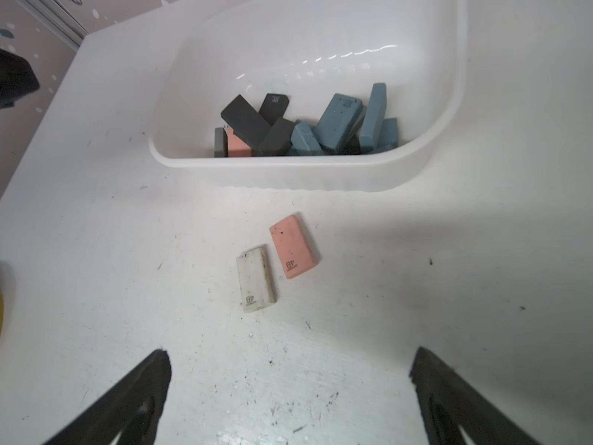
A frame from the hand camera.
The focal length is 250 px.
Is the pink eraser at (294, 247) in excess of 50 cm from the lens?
no

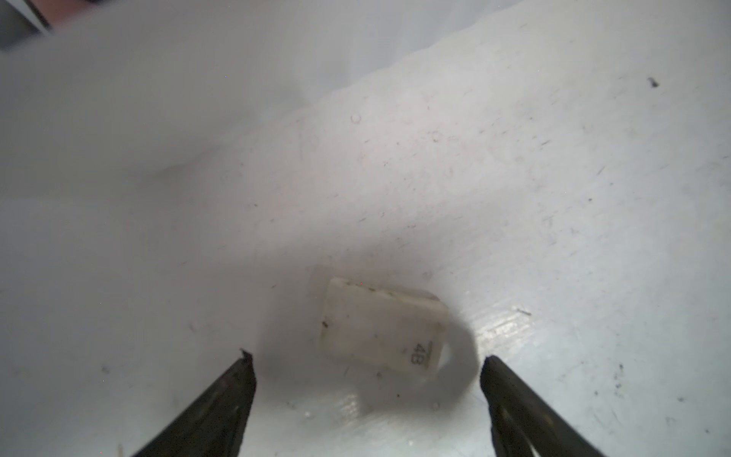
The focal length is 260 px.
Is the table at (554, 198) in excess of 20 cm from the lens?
no

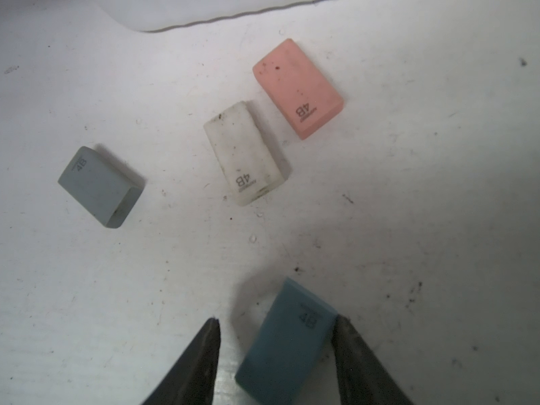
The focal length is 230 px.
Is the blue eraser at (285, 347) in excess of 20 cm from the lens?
no

